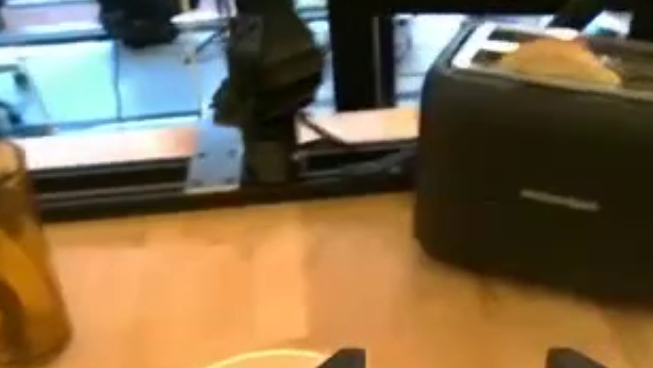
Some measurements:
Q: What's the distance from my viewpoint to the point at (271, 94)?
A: 63.1 cm
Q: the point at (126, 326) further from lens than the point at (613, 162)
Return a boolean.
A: True
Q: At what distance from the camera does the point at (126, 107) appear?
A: 265.7 cm
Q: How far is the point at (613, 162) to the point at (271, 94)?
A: 30.3 cm
